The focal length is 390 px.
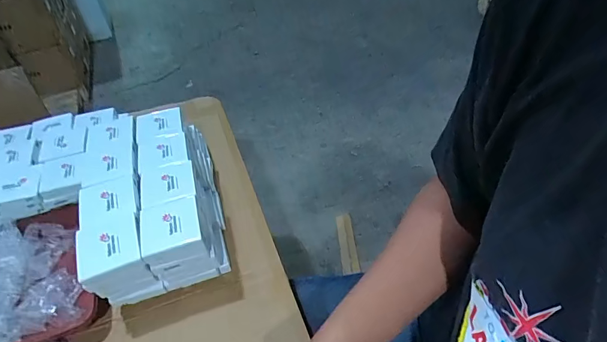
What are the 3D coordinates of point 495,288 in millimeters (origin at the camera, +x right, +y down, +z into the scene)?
(142, 87, 287)

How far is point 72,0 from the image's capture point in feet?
6.166

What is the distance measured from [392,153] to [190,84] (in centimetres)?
127.7

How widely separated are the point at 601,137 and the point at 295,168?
1588mm

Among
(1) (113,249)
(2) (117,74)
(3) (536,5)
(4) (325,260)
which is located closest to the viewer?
(3) (536,5)

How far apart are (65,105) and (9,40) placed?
31.8 centimetres

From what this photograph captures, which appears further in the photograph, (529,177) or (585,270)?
(529,177)

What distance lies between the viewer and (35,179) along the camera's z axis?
0.681 m

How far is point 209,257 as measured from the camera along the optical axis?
588 millimetres

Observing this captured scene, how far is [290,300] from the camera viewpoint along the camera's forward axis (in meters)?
0.621

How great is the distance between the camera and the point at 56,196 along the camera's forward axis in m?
0.675

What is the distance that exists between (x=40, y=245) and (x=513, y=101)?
29.56 inches

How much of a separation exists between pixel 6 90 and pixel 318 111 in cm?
134.0

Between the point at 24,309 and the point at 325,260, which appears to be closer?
the point at 24,309

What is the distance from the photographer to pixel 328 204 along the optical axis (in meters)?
1.693

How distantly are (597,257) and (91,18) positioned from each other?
232.9 centimetres

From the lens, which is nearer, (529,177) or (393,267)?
(529,177)

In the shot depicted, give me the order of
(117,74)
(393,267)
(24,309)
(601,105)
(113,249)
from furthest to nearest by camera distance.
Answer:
(117,74) > (24,309) > (113,249) > (393,267) > (601,105)

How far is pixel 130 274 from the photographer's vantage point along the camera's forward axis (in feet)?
1.804

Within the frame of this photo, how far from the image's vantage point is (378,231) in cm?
164.9

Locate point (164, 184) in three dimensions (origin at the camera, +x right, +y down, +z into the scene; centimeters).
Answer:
(-21.7, 2.1, 60.5)

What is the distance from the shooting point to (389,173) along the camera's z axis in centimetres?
196.0

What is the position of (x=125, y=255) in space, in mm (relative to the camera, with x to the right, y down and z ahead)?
(-243, 116, 529)
